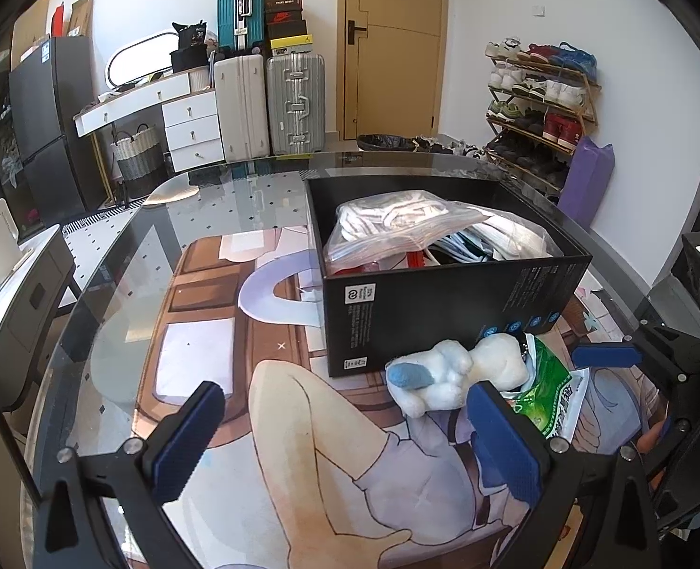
[INFO] camera depth of the blue ear near (410, 375) (meters): 0.13
[INFO] the black box near (447, 302) camera distance (meters): 0.14
[INFO] 3D dist the blue ear near (410, 375) to the black box near (447, 302) (meters): 0.04
